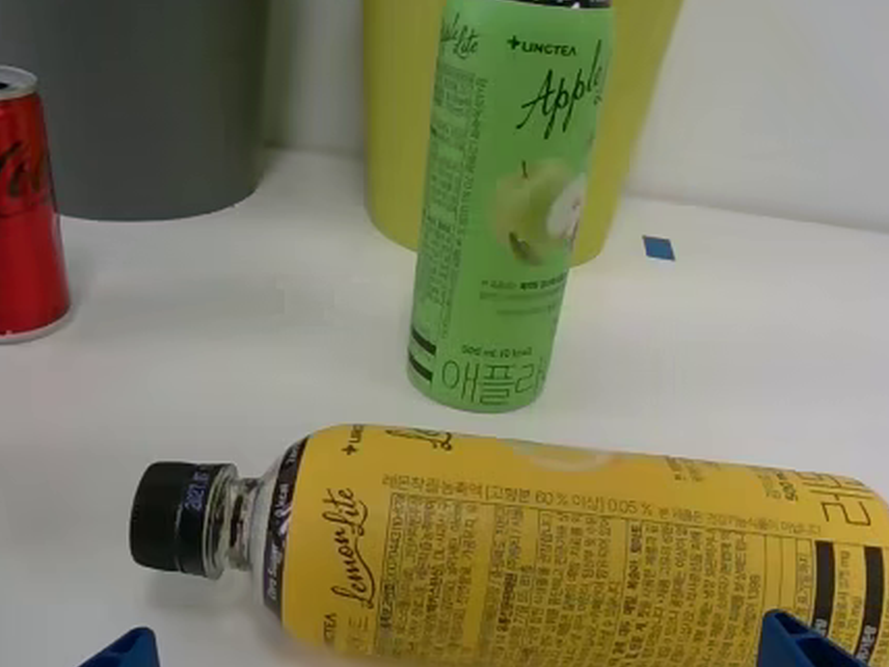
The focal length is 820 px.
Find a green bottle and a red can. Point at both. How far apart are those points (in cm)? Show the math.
Green bottle: pixel (512, 177), depth ≈ 29.2 cm
Red can: pixel (9, 229), depth ≈ 32.8 cm
Difference across the image ≈ 20.2 cm
Depth difference = 32.8 − 29.2 = 3.6 cm
Distance = √(difference across the image² + depth difference²) = √(20.2² + 3.6²) = 20.5 cm
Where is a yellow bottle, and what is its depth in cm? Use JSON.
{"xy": [570, 559], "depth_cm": 20.4}
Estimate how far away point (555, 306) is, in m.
0.339
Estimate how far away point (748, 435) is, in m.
0.366
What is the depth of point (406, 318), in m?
0.420
